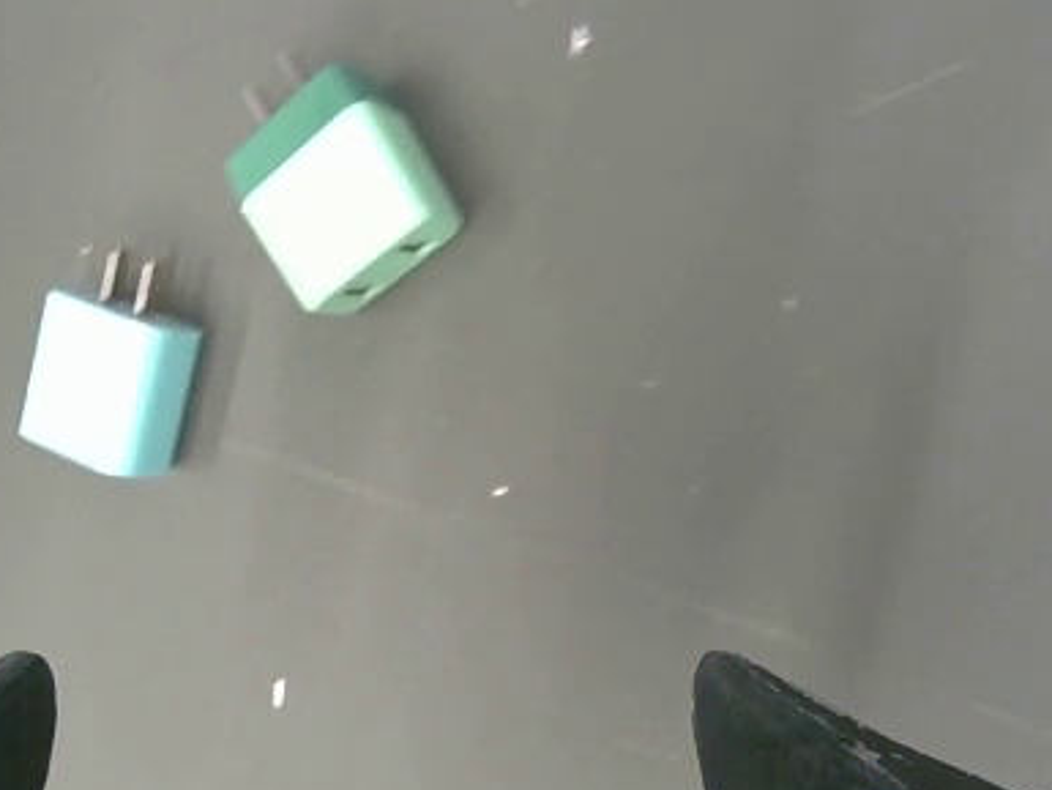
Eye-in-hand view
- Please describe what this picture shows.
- Two small plug adapters, one green and one pale blue, lie on a scuffed grey surface dotted with small white specks, with dark gripper fingers visible at the lower edge.
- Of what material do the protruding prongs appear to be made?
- Metal
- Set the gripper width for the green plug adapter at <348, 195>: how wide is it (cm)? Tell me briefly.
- 4.6 centimetres wide.
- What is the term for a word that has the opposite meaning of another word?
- An antonym
